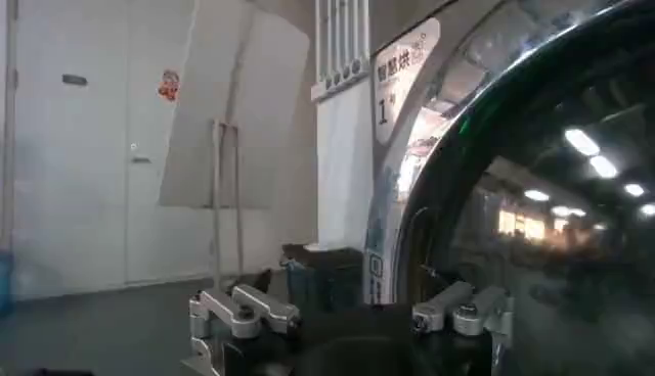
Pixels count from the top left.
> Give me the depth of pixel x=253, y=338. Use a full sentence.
The estimated depth of pixel x=253, y=338 from the camera is 17.1 centimetres.
